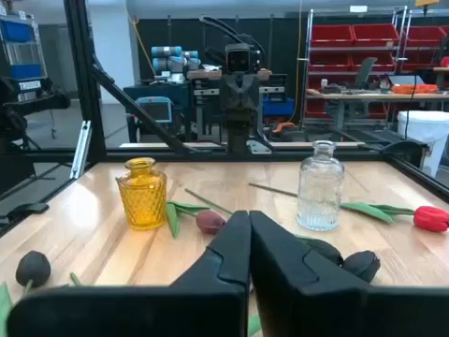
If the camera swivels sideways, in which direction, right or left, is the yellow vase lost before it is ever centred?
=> Right.
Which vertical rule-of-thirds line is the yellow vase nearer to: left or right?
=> Left.
